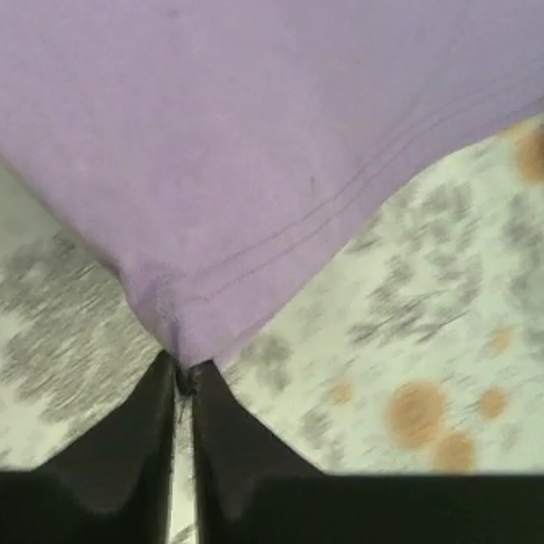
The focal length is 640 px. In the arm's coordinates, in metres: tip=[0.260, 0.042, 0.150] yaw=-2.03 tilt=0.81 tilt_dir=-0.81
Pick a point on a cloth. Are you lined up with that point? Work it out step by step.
Cloth: at (214, 70)
Spot straight below the gripper: (77, 284)
Offset right in the image: about 0.062 m
Offset up in the image: about 0.095 m
Image right, in the arm's axes = (cos(yaw), sin(yaw)) = (cos(-2.03), sin(-2.03)) = (-0.443, -0.896)
Image up, in the arm's axes = (-sin(yaw), cos(yaw)) = (0.896, -0.443)
Move = offset right * image right + offset up * image up = 0.062 * (-0.443, -0.896) + 0.095 * (0.896, -0.443) = (0.058, -0.098) m
New position = tip + move = (0.260, 0.042) + (0.058, -0.098) = (0.318, -0.056) m
Distance to move = sqrt(0.058^2 + (-0.098)^2) = 0.114 m
Lined up (within 0.02 m)? 0.114 >= 0.02, so no
